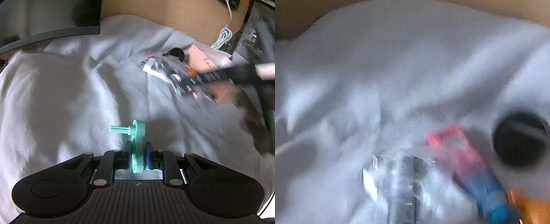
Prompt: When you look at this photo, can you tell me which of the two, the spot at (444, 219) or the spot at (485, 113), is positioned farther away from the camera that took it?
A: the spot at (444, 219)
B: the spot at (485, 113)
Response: B

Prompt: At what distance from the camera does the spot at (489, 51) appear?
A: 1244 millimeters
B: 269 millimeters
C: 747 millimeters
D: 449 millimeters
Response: B

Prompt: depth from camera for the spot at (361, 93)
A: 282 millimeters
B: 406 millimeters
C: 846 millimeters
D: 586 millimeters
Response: A

